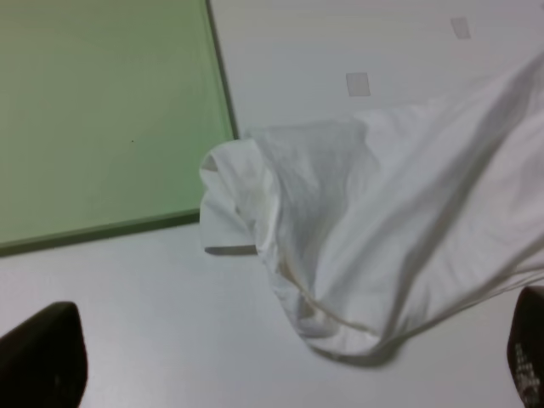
If you stretched a string from point [280, 316] straight to the tray at [101, 110], how long would it be, in centimetres? No need to be exact. Say it as you would aloud. -> Eighteen centimetres
How far from the camera would you say point [404, 60] is, in centimetres? No need to be exact. Say it as you would aloud. -> Thirty-nine centimetres
Distance of the tray at [101, 110] from camera < 60 centimetres? -> Yes
Where along the depth axis is point [172, 104], counting from the camera, in centimetres? No need to be exact. Say it as you would aloud. -> Thirty-six centimetres
distance from point [214, 322] to point [136, 311], in centimetres? No need to be exact. Say it as you would aloud. -> Five centimetres
is point [70, 114] closer than 22 centimetres to the camera -> No
